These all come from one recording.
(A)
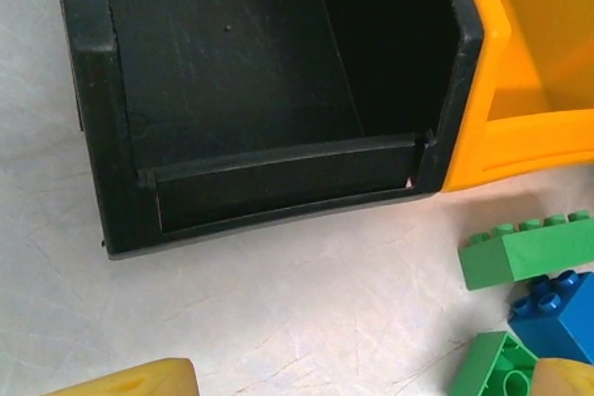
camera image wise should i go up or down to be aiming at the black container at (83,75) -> up
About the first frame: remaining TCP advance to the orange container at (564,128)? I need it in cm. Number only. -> 14.5
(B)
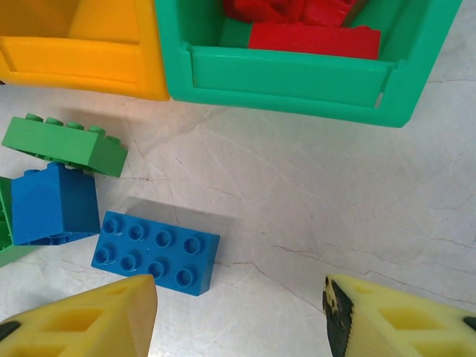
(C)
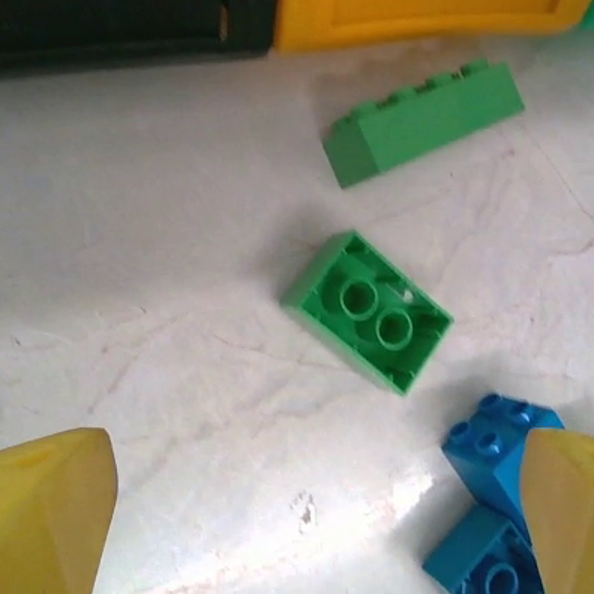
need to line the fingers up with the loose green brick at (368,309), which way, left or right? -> right
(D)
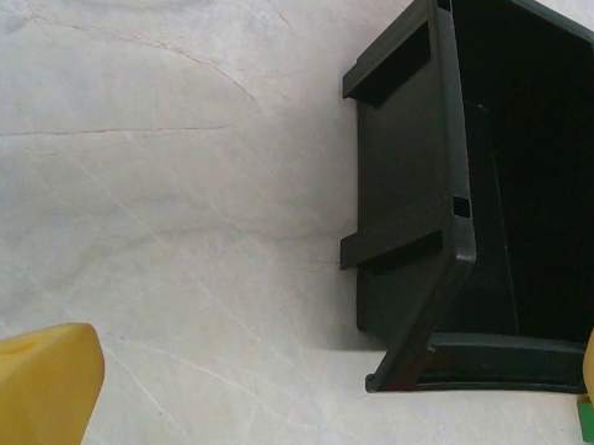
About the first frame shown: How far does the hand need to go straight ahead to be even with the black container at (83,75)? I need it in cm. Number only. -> 4.8
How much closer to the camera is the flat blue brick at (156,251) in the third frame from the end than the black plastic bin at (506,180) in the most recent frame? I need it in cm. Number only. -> 12.6
